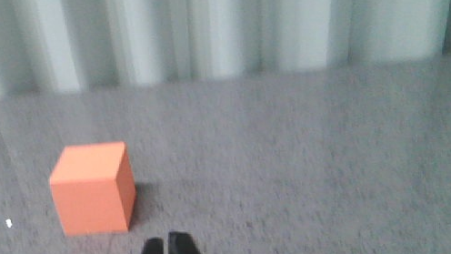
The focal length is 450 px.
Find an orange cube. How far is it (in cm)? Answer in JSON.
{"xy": [92, 177], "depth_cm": 38.6}
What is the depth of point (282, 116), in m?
0.560
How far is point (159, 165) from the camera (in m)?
0.501
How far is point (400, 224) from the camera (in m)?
0.375
